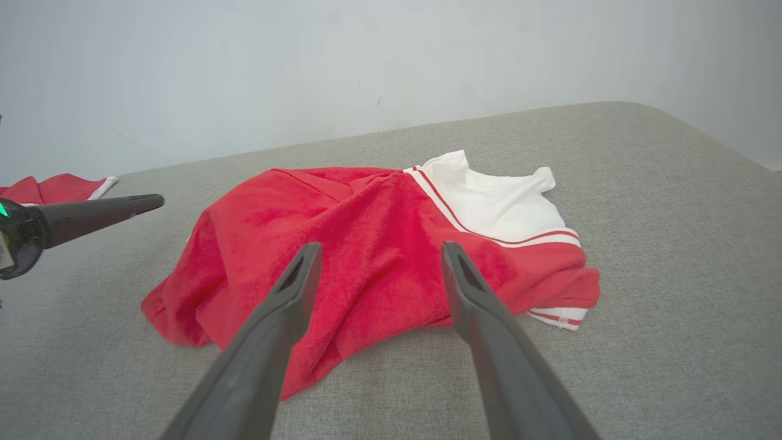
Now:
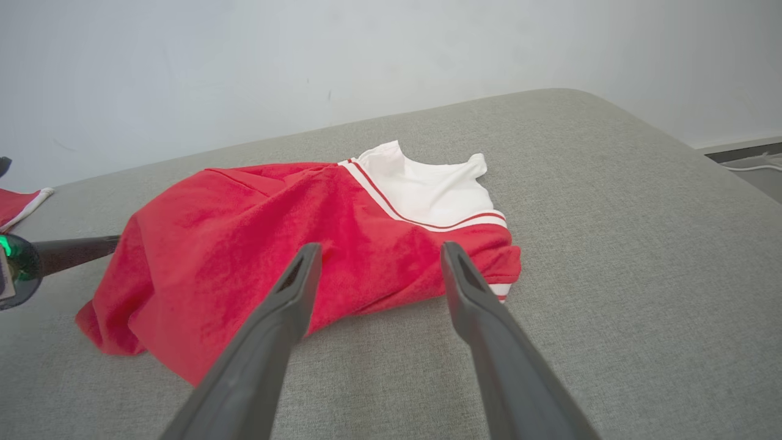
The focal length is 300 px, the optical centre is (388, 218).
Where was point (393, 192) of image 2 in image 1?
[455, 202]
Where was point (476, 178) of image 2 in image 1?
[542, 193]
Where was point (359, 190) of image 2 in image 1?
[425, 199]
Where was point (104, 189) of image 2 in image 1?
[167, 181]
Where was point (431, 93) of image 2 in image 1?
[482, 102]
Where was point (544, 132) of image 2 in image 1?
[611, 147]
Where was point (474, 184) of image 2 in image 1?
[541, 199]
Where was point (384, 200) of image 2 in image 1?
[448, 211]
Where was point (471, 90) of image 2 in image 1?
[525, 99]
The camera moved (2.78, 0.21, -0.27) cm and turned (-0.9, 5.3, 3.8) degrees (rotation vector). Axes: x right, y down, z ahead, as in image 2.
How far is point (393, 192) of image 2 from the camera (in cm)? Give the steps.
Match in image 1: (455, 202)
Lens distortion: small
With the camera's turn undone = (455, 202) rotated by (0.9, -5.3, -3.8) degrees = (425, 194)
Disparity in x = 425 - 393 = 32 px
Pixels from centre = 425 - 388 = 37 px
Depth = (focal length * move right - pixels from centre * move ahead) / disparity = (300 * 2.78 - 37 * (-0.27)) / 32 = (834 - (-9.99)) / 32 = 843.99 / 32 = 26.4 cm
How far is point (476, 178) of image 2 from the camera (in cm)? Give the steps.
Match in image 1: (542, 193)
Lens distortion: small
With the camera's turn undone = (542, 193) rotated by (0.9, -5.3, -3.8) degrees = (507, 181)
Disparity in x = 507 - 476 = 31 px
Pixels from centre = 507 - 388 = 119 px
Depth = (focal length * move right - pixels from centre * move ahead) / disparity = (300 * 2.78 - 119 * (-0.27)) / 31 = (834 - (-32.13)) / 31 = 866.13 / 31 = 27.9 cm
